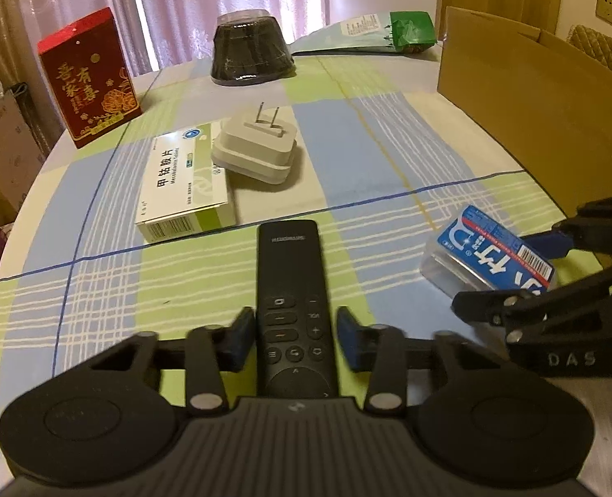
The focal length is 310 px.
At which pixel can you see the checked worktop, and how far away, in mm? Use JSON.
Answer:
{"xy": [99, 265], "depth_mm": 199}

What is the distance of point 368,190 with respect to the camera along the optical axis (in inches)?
9.24

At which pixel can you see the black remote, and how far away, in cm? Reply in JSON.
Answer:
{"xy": [293, 302], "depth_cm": 15.6}

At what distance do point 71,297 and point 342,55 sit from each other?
0.509 metres

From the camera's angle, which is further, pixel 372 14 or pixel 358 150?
pixel 372 14

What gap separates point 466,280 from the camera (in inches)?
6.16

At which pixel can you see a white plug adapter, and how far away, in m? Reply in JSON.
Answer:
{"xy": [256, 150], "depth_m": 0.215}

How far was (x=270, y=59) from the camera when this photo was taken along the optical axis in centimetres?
36.2

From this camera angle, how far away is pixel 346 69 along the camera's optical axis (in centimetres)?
39.6

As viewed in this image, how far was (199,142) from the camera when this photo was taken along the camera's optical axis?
0.245m

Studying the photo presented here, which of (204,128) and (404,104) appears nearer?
(204,128)

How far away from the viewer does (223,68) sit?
366 millimetres

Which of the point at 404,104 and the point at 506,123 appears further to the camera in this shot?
the point at 404,104

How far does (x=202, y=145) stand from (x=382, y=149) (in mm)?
163

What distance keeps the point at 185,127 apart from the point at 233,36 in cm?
15.6

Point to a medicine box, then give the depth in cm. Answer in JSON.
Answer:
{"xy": [185, 183], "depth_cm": 21.3}

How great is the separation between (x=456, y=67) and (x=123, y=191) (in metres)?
0.401

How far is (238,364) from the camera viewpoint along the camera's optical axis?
4.01 inches

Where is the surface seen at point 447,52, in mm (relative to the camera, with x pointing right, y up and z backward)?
(182, 246, -299)

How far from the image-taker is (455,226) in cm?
16.9

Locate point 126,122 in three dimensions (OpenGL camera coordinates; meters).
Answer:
(-0.243, 0.170, -0.339)
